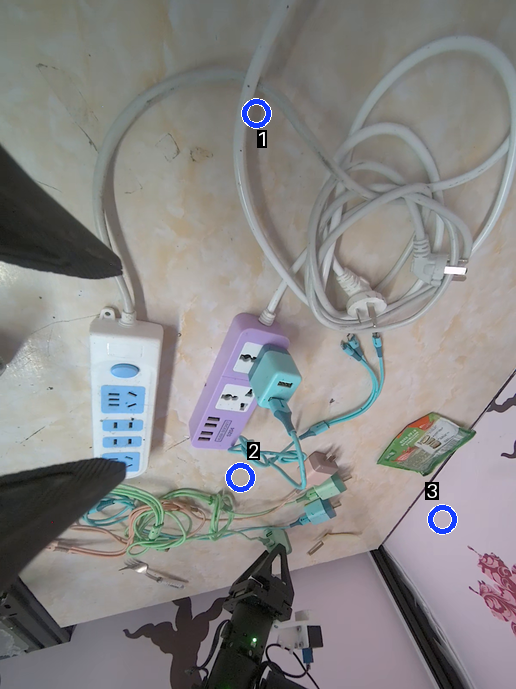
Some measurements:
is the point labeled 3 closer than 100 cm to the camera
yep
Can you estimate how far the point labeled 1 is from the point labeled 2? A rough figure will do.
The distance is about 42 cm.
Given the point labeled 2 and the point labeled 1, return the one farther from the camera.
That would be the point labeled 2.
